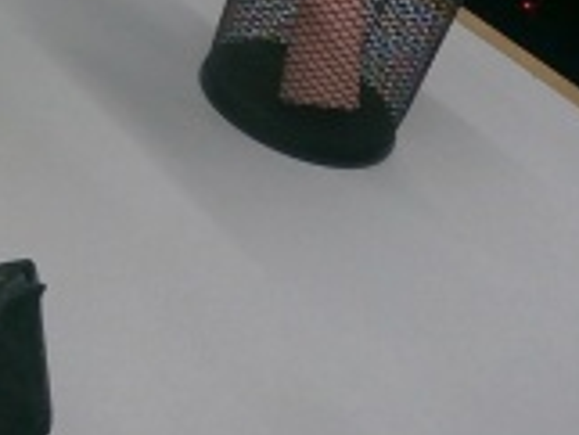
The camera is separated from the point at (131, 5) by 339 millimeters.
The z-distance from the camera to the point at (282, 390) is 196 millimeters.
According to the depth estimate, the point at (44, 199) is 221 millimeters from the camera.
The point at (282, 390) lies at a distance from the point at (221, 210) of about 71 millimeters.
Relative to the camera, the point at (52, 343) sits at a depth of 182 millimeters.
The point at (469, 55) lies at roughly 446 millimeters from the camera.
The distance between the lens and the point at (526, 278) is 279 millimeters.
